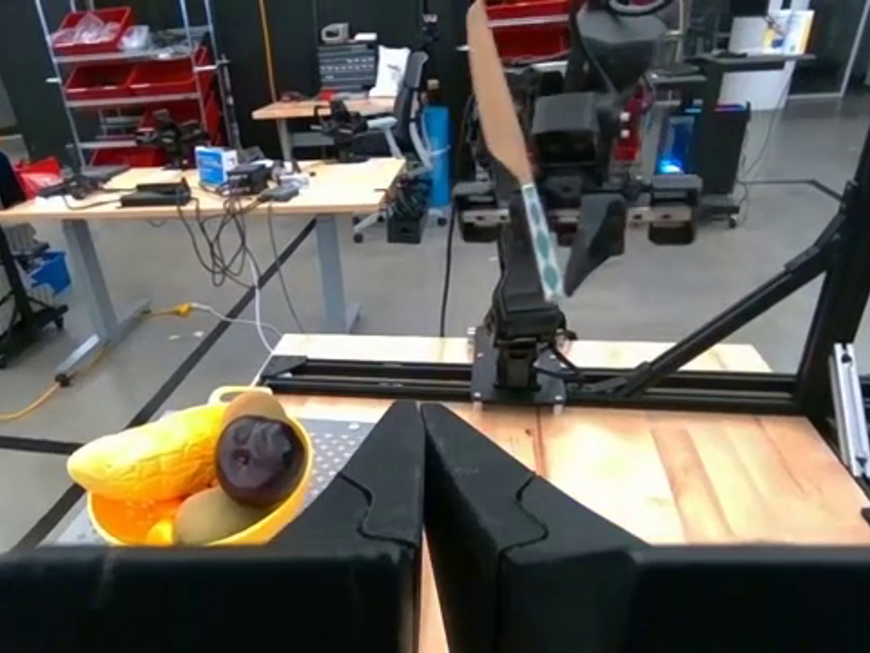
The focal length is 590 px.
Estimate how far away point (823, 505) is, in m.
0.613
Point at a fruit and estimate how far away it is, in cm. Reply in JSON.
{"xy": [260, 443], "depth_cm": 36.1}
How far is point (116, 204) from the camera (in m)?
2.252
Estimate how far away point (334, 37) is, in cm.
467.1
